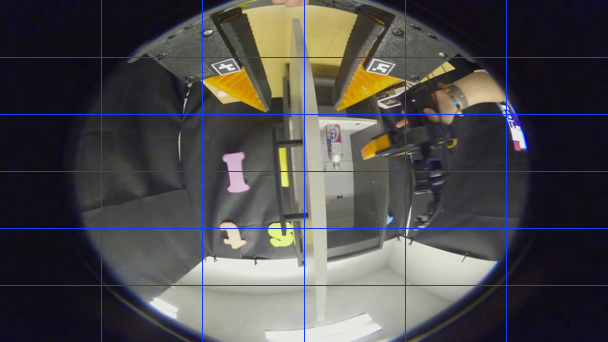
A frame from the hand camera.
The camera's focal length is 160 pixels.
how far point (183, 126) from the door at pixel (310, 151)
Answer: ~115.7 cm
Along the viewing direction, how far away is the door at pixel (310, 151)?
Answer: ~13.7 cm
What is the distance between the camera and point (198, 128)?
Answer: ~85.3 cm
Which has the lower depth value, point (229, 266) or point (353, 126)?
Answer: point (353, 126)
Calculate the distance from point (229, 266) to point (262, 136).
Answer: ~137.0 cm
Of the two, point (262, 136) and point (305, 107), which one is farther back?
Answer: point (262, 136)
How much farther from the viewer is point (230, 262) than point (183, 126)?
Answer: ~17.3 cm
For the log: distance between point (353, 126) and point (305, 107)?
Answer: ~51.0 cm
